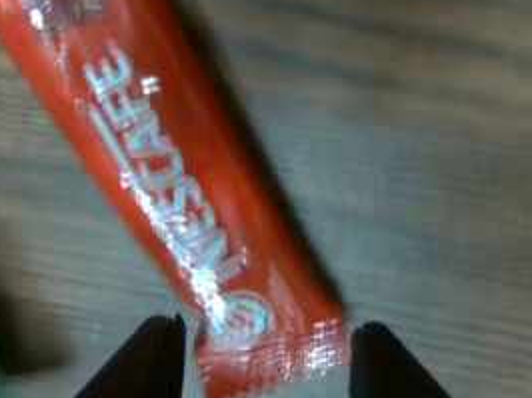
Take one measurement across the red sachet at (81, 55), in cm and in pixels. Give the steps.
Physical size ≈ 2.7 cm
Edges: (33, 86), (166, 1)
Apparent size = √((166 - 33)² + (86 - 1)²) = 158 px
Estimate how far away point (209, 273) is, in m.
0.12
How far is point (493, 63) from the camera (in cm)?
11.3
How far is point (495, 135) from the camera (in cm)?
11.8
